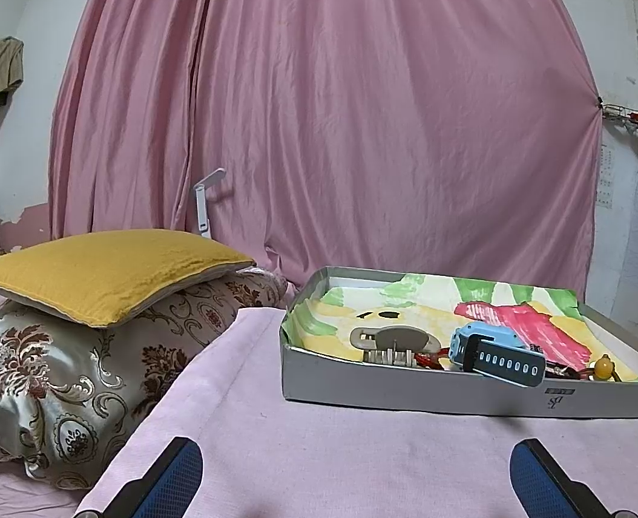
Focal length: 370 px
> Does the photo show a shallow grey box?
yes
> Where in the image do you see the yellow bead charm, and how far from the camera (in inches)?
[603, 367], 9 inches
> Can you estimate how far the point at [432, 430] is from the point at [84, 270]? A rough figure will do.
20 inches
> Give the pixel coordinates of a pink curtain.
[333, 97]
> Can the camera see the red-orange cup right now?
no
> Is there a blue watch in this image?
yes
